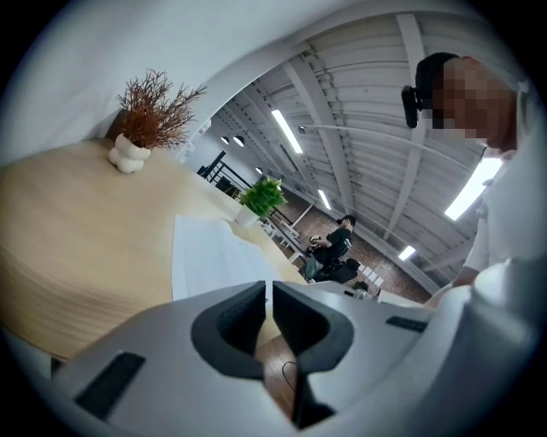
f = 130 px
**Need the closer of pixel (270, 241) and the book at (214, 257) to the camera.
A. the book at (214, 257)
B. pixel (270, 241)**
A

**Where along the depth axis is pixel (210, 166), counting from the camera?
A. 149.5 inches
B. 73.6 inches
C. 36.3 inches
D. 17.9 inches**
A

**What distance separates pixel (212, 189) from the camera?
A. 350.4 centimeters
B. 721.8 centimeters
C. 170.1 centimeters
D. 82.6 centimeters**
D

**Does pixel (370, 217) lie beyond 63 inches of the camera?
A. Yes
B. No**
A

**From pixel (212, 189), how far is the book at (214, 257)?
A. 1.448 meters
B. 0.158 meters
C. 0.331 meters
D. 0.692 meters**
D

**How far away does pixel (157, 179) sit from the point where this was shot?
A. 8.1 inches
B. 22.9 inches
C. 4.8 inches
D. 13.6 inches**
D

